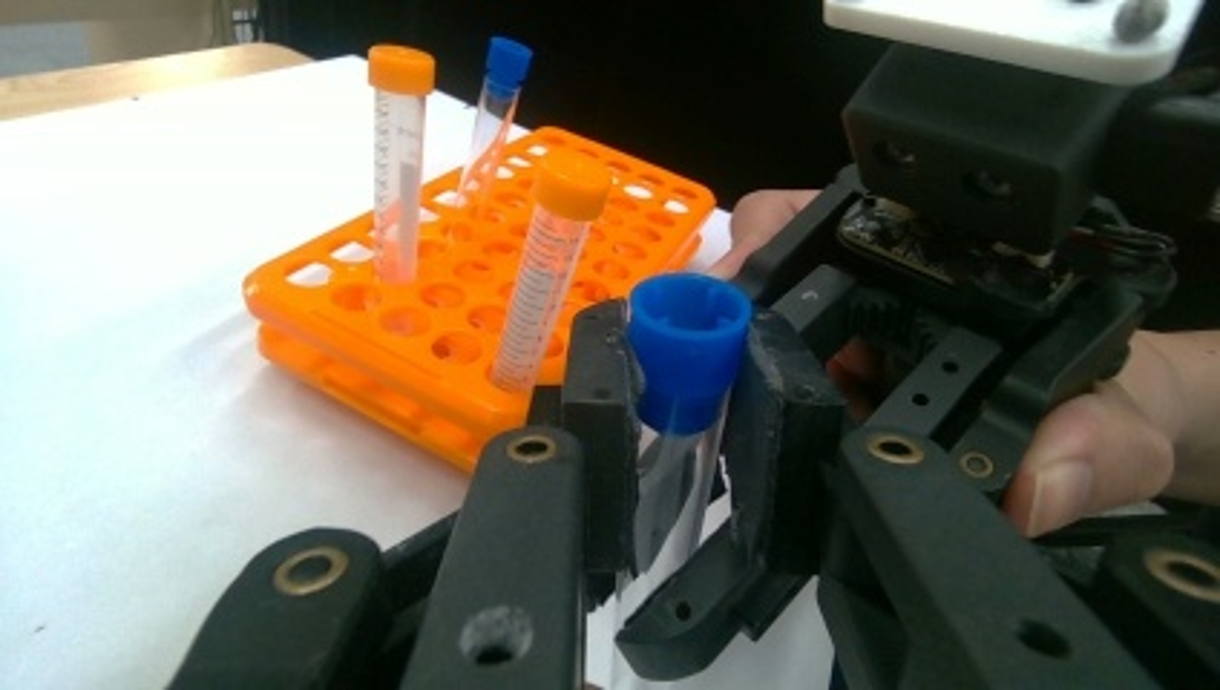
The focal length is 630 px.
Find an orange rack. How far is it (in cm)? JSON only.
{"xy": [387, 343], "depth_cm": 21.6}
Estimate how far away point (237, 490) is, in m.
0.215
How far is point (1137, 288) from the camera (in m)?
0.122
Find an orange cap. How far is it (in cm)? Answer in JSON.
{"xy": [401, 64], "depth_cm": 20.0}
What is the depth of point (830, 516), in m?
0.076
